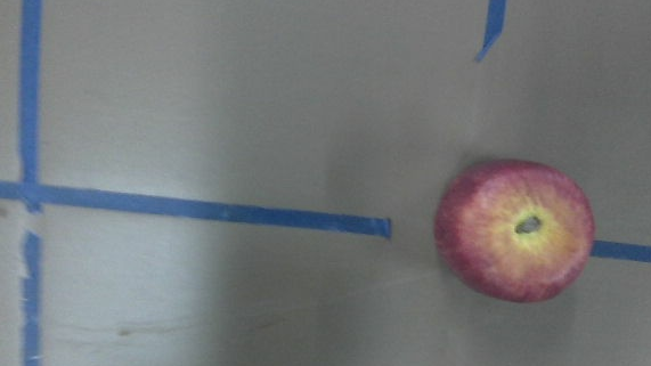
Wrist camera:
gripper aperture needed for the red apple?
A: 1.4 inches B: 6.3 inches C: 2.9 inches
C
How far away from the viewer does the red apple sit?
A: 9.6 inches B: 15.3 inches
A
